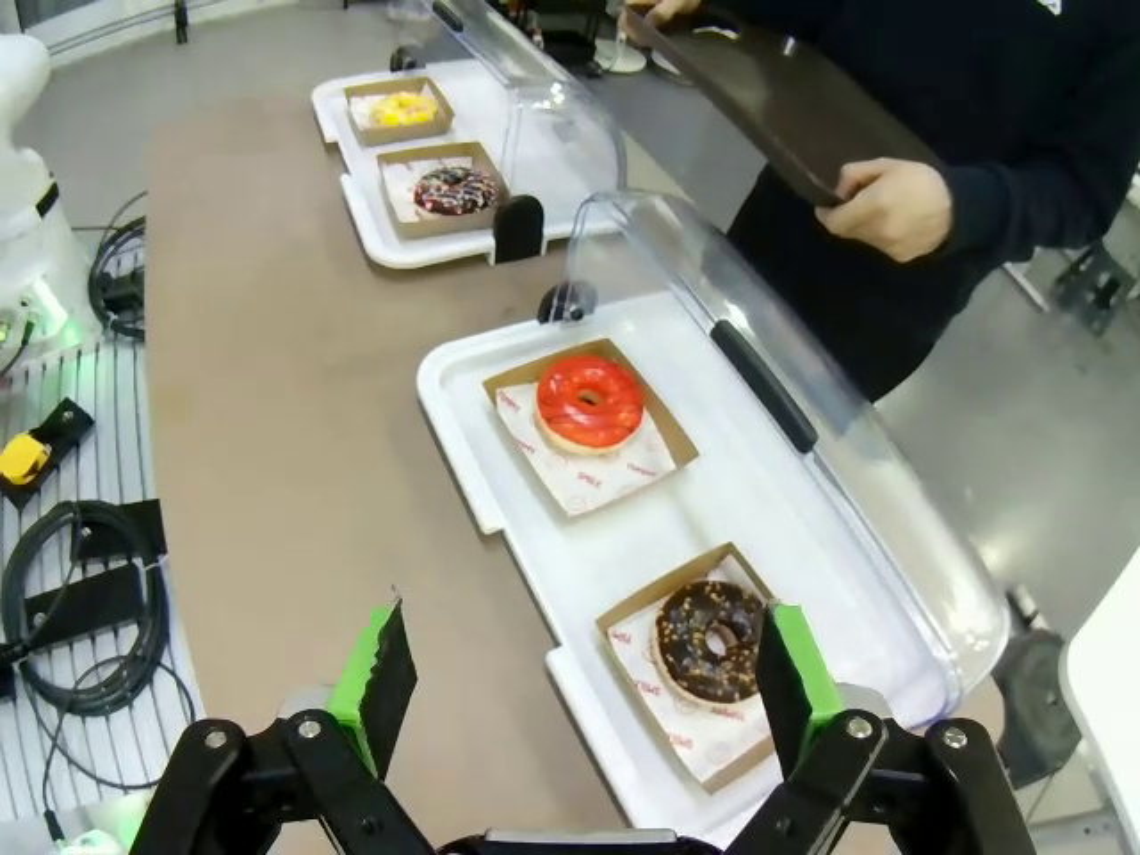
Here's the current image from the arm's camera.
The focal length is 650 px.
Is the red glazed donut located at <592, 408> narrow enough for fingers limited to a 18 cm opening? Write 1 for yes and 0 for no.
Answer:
1
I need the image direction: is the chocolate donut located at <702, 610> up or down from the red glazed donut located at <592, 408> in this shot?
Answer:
down
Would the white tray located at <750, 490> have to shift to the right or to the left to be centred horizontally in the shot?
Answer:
left
